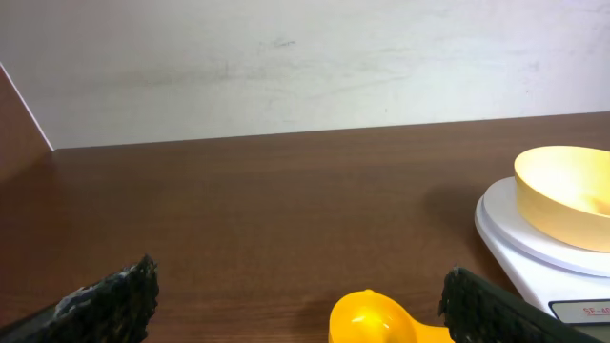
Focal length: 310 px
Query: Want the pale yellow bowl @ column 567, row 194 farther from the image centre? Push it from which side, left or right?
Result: left
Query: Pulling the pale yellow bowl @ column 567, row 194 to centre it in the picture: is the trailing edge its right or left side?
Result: right
